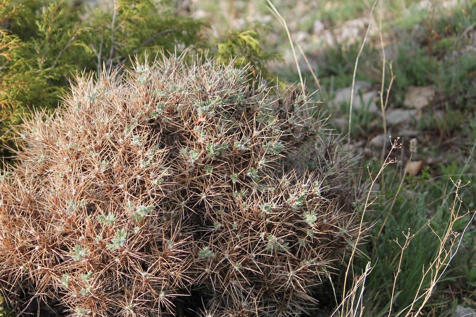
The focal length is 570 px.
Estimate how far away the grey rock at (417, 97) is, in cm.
525.8
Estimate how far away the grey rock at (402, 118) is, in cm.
513.7
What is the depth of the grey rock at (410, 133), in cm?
493.8
